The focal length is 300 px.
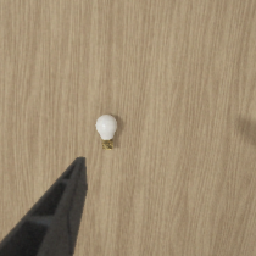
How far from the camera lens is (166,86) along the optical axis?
35.4cm

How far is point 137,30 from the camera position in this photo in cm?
33.0

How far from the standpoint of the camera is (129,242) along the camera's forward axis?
0.438m

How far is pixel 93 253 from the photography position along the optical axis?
446mm

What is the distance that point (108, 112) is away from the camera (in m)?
0.368

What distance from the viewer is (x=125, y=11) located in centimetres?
32.2

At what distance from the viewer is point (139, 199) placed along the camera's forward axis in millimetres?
412

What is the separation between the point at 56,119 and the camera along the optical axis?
37.2 centimetres

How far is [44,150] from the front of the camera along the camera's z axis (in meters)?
0.388
